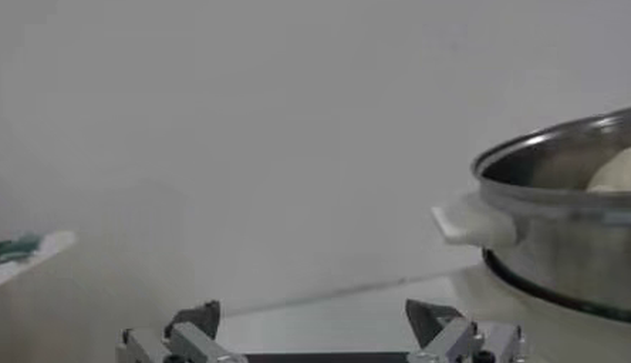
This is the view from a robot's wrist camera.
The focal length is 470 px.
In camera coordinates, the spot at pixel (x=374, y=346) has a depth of 567 millimeters.
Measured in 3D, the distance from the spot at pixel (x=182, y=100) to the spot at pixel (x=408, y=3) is 348 millimeters.
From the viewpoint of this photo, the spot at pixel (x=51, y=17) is 671 millimeters away.
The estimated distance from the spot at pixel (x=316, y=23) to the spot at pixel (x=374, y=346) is 437 millimeters.
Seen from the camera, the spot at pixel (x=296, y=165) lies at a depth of 701 millimeters.
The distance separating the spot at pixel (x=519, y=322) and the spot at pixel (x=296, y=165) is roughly 434 millimeters.
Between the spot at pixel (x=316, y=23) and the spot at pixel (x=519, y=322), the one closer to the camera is the spot at pixel (x=519, y=322).
